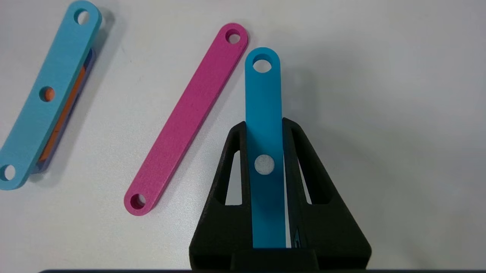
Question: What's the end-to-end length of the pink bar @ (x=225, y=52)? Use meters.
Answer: It's about 0.127 meters long.

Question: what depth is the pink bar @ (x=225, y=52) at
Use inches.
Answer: Approximately 5.8 inches.

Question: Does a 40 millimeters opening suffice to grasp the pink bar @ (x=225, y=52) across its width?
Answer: Yes.

